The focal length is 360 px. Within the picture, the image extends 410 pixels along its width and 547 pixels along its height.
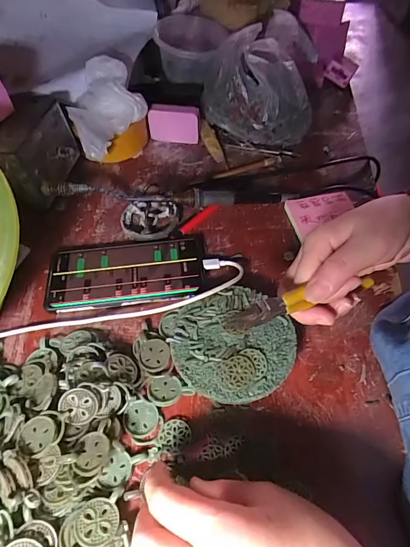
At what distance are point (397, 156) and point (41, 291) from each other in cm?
203.1

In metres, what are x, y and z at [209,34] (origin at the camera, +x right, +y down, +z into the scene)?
(0.008, -0.422, 0.651)

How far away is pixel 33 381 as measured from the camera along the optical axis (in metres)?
0.32

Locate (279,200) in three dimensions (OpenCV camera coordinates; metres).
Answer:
(0.094, -0.092, 0.461)

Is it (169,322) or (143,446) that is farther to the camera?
(169,322)

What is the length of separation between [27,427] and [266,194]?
14.07 inches

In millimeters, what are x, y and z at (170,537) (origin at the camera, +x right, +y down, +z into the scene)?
(-19, 144, 197)

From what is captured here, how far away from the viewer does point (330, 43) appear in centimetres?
67.9

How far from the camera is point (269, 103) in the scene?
497mm

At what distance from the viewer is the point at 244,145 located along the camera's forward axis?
1.779ft

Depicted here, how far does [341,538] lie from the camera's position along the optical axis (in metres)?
0.20

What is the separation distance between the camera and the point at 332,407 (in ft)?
1.01

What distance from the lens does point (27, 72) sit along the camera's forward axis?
593mm

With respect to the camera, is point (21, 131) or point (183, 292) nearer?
point (183, 292)

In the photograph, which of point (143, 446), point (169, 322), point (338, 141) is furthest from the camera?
point (338, 141)

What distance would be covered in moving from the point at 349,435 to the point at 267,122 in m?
0.40

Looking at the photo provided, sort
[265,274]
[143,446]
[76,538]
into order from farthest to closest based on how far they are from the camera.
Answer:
[265,274], [143,446], [76,538]

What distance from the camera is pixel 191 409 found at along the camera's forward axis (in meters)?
0.31

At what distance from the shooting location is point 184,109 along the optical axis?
20.49 inches

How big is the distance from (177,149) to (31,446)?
428mm

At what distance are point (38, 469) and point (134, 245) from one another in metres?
0.23

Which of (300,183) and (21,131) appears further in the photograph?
(300,183)

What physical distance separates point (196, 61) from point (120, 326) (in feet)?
1.44
